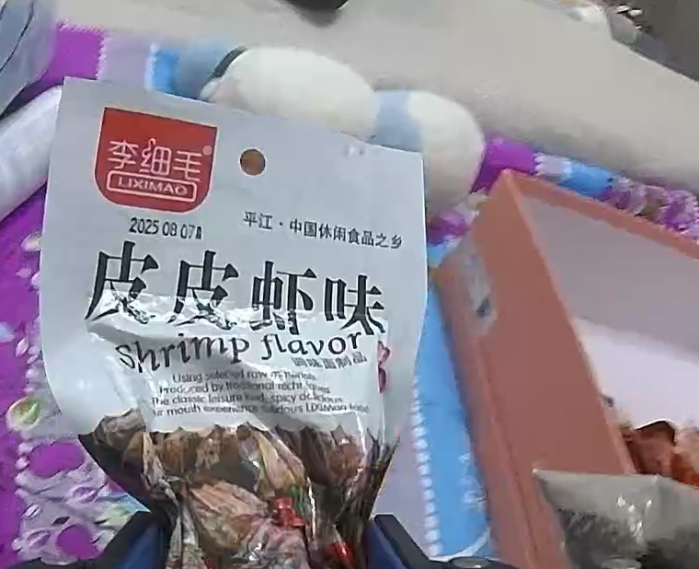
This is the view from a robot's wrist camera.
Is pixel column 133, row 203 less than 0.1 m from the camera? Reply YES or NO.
NO
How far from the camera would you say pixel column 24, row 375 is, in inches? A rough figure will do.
Approximately 13 in.
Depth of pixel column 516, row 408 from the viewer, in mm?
That's 413 mm.
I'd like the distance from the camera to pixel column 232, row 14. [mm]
About 675 mm.
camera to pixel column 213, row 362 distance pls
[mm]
It's roughly 161 mm from the lens.
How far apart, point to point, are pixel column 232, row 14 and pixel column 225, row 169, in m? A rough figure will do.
That's roughly 0.57 m.
